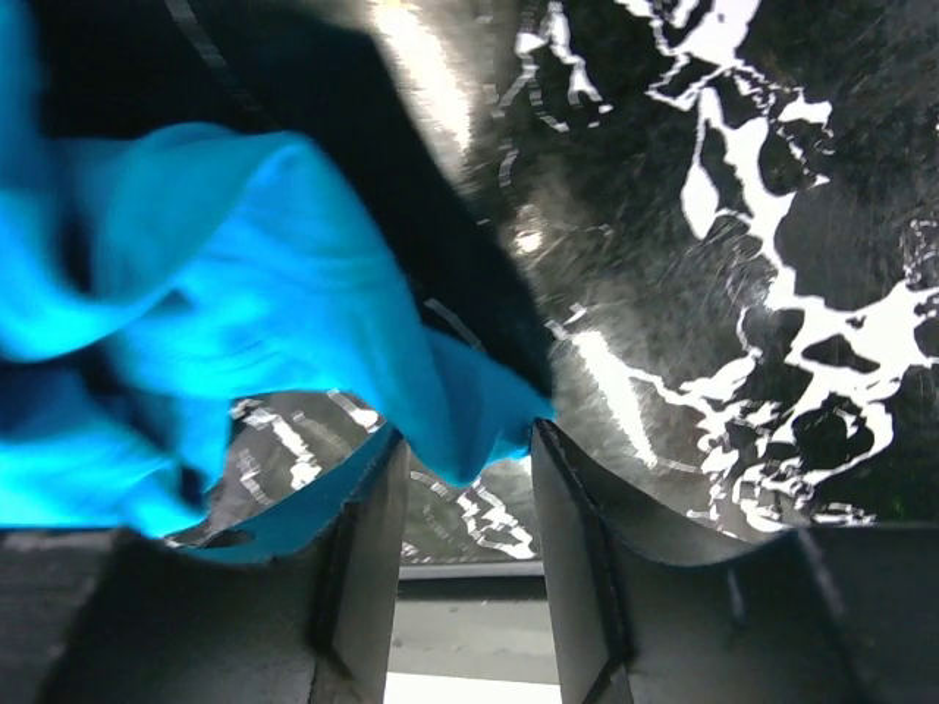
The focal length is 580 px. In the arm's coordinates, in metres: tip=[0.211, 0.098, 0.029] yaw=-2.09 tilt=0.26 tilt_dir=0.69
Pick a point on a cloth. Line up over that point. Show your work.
Cloth: pixel (256, 231)
Where the gripper would land: (468, 433)
Gap right in the image ≈ -0.037 m
Gap up in the image ≈ 0.062 m
Image right, in the arm's axes = (cos(yaw), sin(yaw)) = (cos(-2.09), sin(-2.09)) = (-0.496, -0.868)
Image up, in the arm's axes = (-sin(yaw), cos(yaw)) = (0.868, -0.496)
Move = gap right × image right + gap up × image up = -0.037 × (-0.496, -0.868) + 0.062 × (0.868, -0.496) = (0.072, 0.001) m
Target = tip + move = (0.211, 0.098) + (0.072, 0.001) = (0.283, 0.099) m
Length of the move = √(0.072² + 0.001²) = 0.072 m
Lined up already (within 0.02 m)? 0.072 ≥ 0.02, so no
